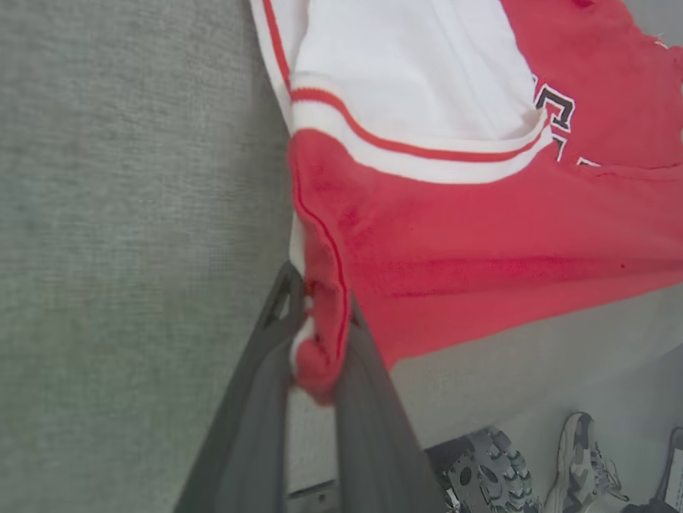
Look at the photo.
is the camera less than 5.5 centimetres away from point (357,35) No.
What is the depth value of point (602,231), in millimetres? I'd estimate 219 millimetres.
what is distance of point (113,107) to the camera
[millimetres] It's about 106 millimetres away.
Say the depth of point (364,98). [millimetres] Roughly 135 millimetres from the viewpoint.
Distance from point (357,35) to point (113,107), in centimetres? approx 8.7 centimetres
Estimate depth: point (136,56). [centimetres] It's about 10.8 centimetres away.
